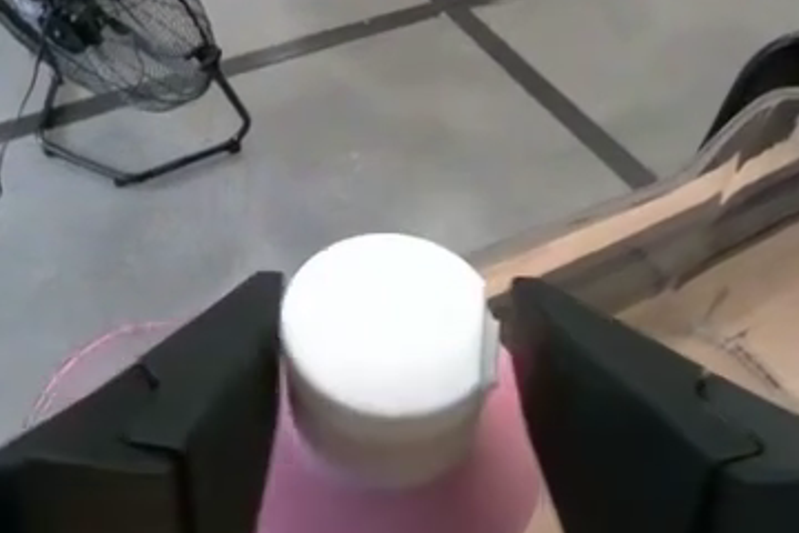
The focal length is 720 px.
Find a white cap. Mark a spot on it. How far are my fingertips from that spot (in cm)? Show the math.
Where the fingertips would meet: at (400, 320), depth ≈ 11.0 cm
White cap: at (389, 325), depth ≈ 8.8 cm
Ahead = object depth - fingertip depth = 8.8 - 11.0 = -2.2 cm
Right of the fingertips ≈ -0.3 cm
Down from the fingertips ≈ -0.3 cm
Distance = √(ahead² + right² + down²) = √((-2.2)² + (-0.3)² + (-0.3)²) = 2.2 cm
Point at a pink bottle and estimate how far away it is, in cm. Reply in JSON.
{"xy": [405, 476], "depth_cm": 8.8}
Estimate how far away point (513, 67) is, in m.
1.812
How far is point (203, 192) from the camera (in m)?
1.479
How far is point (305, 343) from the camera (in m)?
0.086
